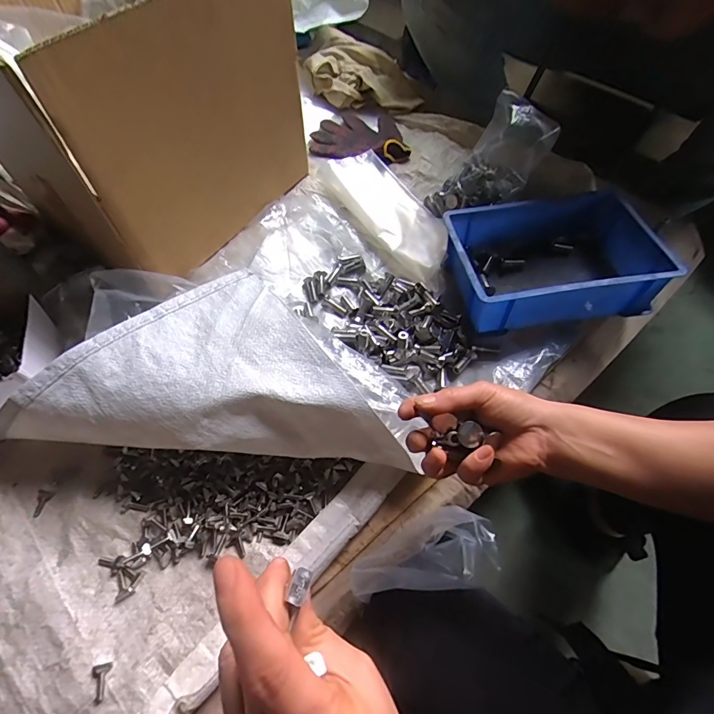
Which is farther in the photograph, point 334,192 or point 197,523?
point 334,192

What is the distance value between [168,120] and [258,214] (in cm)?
17.8

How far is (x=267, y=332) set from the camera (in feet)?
1.363

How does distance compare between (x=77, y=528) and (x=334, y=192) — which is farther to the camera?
(x=334, y=192)

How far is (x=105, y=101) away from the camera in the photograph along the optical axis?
37.7 cm

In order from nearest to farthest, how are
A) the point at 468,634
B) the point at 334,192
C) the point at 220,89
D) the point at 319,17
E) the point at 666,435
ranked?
the point at 666,435 → the point at 468,634 → the point at 220,89 → the point at 334,192 → the point at 319,17

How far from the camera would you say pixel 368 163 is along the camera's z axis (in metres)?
0.655

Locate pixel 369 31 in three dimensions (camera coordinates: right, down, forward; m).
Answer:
(0.040, -1.035, 1.292)

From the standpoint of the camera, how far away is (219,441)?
39.7 centimetres

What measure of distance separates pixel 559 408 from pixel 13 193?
0.715 m

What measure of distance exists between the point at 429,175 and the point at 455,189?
0.092m

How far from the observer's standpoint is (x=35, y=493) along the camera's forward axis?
456mm

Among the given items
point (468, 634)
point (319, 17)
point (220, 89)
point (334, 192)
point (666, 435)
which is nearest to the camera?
point (666, 435)

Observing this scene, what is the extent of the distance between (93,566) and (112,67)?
485mm

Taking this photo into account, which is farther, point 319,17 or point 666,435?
point 319,17

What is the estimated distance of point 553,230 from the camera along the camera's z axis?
1.920ft

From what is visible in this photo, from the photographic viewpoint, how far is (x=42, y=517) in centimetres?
44.6

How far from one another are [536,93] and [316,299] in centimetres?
100.7

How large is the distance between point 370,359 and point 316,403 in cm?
13.5

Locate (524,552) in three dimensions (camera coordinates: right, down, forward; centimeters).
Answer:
(28.8, 33.7, 69.9)

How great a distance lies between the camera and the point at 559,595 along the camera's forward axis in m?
0.678

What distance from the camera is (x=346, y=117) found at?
738 mm

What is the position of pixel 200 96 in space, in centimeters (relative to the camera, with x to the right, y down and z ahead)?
(-18.2, -30.4, 47.3)
